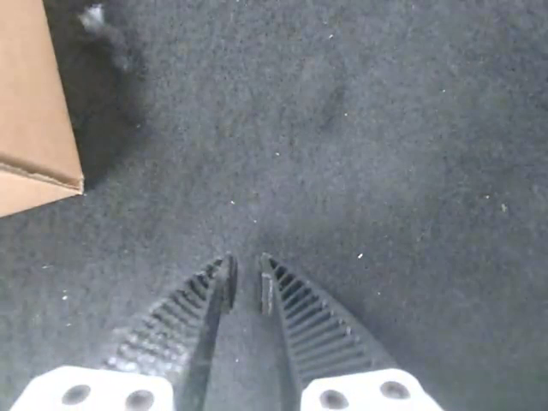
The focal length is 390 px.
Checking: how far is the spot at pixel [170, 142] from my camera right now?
roughly 14.4 cm

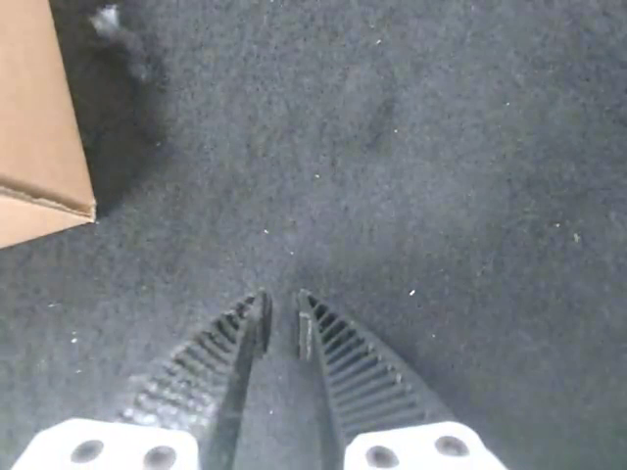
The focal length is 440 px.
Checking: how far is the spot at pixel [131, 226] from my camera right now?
roughly 15.7 cm

